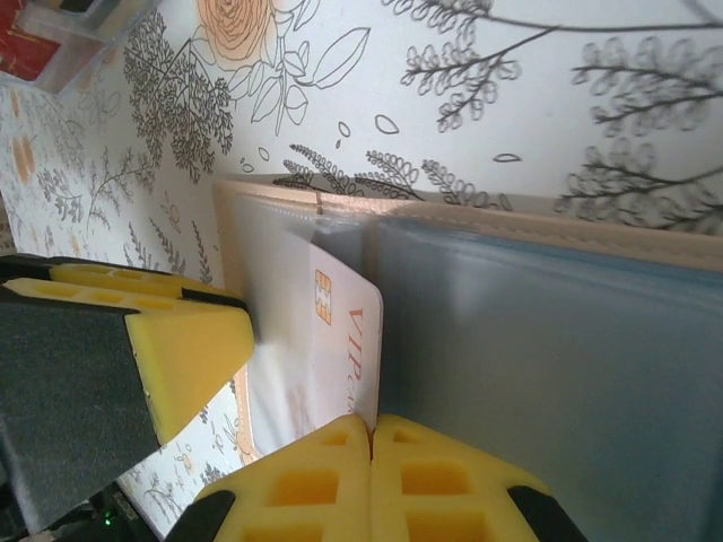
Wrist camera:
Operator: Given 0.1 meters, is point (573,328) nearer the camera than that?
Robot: Yes.
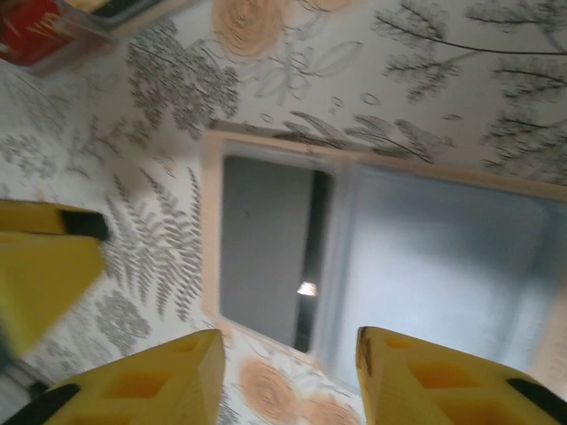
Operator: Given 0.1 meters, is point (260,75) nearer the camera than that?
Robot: No.
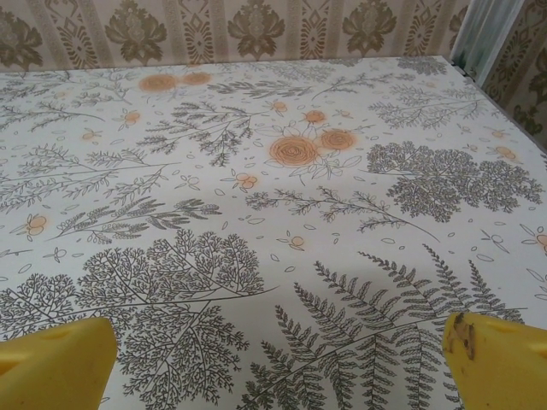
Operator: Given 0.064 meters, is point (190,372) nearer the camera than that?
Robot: No.
